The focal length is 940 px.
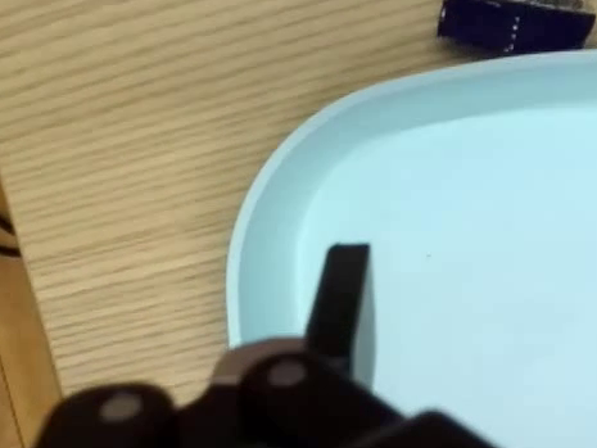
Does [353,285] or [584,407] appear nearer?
[353,285]

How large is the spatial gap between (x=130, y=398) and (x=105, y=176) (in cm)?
21.1

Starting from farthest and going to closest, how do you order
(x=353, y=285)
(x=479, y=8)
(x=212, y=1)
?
(x=212, y=1), (x=479, y=8), (x=353, y=285)

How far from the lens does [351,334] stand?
0.423 feet

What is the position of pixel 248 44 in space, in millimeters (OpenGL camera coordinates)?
(-15, 57, -303)

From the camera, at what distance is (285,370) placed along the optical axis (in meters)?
0.118

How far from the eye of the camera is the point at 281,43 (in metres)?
0.301

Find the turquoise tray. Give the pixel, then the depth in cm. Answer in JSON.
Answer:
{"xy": [545, 231], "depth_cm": 29.3}

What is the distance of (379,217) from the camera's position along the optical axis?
0.299 m

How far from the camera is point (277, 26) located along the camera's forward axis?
0.300 metres

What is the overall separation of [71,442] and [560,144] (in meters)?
0.212

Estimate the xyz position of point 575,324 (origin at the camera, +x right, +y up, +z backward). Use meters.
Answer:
(0.090, -0.033, -0.297)

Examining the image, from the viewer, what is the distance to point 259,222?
280mm

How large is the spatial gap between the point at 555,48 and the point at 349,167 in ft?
0.239

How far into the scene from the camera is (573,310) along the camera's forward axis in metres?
0.296

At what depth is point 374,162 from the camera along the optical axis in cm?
29.4

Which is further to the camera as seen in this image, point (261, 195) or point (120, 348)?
point (120, 348)

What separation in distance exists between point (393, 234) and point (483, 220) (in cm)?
2.9
